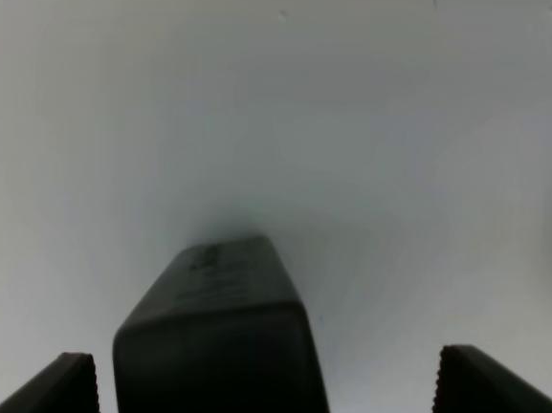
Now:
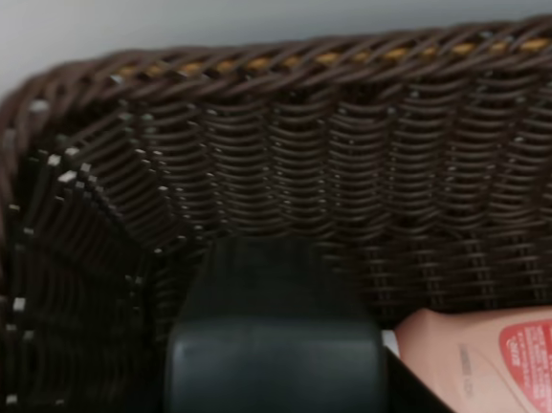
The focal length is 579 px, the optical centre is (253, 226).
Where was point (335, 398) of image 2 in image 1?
moved
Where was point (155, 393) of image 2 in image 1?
on the gripper
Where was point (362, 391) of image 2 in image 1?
on the gripper
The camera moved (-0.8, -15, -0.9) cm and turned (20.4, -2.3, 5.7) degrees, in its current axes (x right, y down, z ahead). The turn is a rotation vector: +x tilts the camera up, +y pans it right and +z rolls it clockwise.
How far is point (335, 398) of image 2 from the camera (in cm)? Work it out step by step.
Same point in image 1: it moved, so can't triangulate
Estimated depth: about 8.8 cm
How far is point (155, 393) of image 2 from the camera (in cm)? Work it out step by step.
Same point in image 1: it moves with the camera, so can't triangulate
Estimated depth: about 9.8 cm
